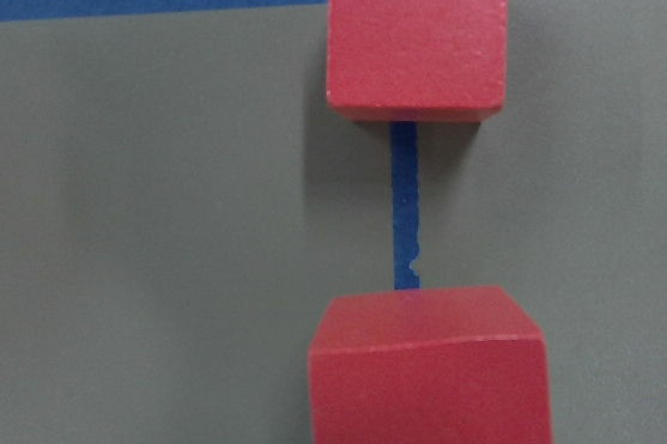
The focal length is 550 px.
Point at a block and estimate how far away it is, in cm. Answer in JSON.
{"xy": [419, 1], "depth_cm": 15.9}
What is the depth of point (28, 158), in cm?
21.8
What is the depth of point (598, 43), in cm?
20.2
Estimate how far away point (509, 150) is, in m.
0.20
